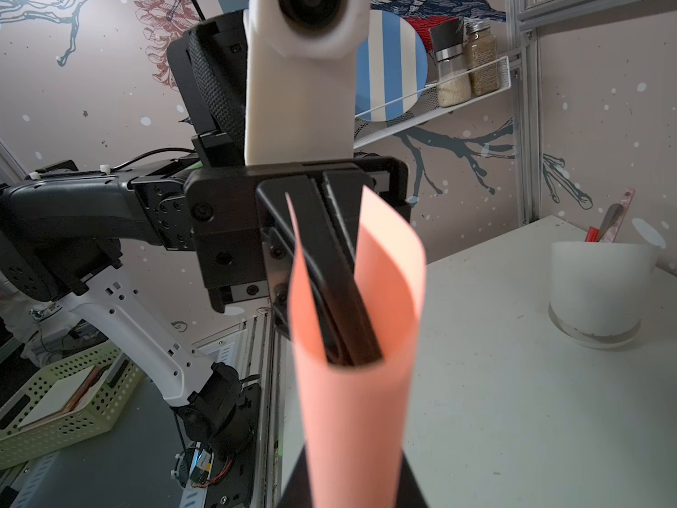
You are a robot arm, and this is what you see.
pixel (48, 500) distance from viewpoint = 568 millimeters
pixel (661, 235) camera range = 508 millimeters
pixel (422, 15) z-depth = 586 millimeters
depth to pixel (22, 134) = 572 millimeters
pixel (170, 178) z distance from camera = 235 millimeters
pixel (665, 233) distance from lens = 499 millimeters
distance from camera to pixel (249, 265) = 140 millimeters
